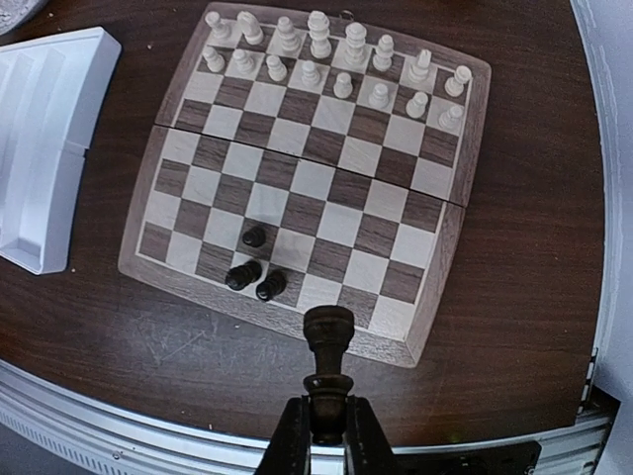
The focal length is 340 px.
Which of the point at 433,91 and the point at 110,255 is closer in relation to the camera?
the point at 433,91

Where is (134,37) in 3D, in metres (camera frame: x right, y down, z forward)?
(-0.221, -0.233, 0.307)

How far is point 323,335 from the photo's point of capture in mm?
98

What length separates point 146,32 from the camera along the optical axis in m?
0.306

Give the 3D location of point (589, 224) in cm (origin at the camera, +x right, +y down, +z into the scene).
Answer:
(28.5, -1.1, 27.7)

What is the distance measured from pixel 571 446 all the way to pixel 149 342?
19.83 inches

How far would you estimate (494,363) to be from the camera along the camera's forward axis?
0.926 feet

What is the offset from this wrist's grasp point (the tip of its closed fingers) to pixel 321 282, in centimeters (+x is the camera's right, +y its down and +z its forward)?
(-0.1, -1.6, 17.5)

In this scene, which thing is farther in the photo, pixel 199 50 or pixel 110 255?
pixel 110 255

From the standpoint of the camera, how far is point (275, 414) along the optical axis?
294mm

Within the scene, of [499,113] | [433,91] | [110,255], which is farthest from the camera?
[110,255]

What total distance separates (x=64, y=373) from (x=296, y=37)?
1.504ft

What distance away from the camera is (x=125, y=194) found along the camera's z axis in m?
0.304

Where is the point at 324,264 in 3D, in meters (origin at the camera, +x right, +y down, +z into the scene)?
(0.003, 0.024, 0.267)

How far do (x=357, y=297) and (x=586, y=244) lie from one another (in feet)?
0.830

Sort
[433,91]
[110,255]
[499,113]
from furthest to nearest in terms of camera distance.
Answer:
1. [110,255]
2. [499,113]
3. [433,91]

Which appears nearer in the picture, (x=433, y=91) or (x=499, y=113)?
(x=433, y=91)

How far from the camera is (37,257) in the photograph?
30.4 cm

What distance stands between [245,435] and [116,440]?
0.584 ft

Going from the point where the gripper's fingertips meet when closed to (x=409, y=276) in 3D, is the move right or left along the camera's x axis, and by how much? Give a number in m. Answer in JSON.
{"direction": "right", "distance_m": 0.070}

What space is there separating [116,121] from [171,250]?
16.9 centimetres

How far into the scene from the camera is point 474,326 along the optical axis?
284 millimetres

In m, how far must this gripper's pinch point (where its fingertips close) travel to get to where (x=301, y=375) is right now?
0.215

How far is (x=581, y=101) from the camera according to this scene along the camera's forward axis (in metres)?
0.278

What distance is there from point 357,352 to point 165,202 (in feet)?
0.689

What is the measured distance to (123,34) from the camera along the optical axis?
0.308 metres

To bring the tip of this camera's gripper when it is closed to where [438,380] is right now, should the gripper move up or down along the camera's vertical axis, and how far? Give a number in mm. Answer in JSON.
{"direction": "down", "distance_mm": 84}
